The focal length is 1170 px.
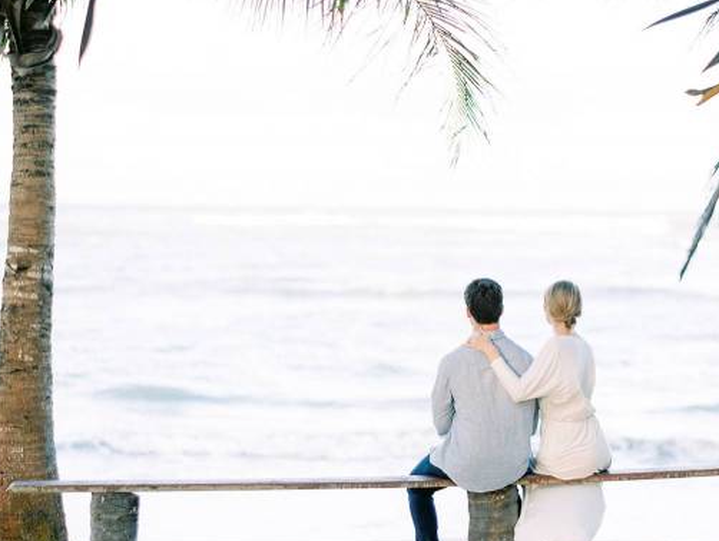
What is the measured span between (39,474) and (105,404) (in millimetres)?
11677

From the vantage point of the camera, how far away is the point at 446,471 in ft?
17.3

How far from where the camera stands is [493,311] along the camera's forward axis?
17.3 ft

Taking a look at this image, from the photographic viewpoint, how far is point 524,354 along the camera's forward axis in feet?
17.7

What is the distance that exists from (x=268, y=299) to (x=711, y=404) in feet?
51.1

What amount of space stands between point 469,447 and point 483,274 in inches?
1280

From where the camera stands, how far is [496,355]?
524 cm

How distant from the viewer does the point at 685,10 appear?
19.9 ft

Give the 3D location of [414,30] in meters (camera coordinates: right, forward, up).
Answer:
(0.35, 7.44, 1.53)

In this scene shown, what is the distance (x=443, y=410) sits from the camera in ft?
17.5

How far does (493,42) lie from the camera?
7292 millimetres

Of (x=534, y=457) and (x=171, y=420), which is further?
(x=171, y=420)

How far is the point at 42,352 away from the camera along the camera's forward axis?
6.53 meters

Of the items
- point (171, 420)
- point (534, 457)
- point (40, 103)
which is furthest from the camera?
point (171, 420)

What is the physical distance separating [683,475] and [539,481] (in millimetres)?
681

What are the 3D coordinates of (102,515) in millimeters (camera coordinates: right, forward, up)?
(-1164, 5384, -1117)

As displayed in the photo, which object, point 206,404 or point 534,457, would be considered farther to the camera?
point 206,404

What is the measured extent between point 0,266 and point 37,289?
31.0 meters

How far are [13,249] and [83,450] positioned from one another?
28.0ft

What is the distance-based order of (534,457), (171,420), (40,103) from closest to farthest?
1. (534,457)
2. (40,103)
3. (171,420)

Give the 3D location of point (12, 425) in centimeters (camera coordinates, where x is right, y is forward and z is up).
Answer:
(-189, 649, -85)

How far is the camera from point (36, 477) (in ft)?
21.2
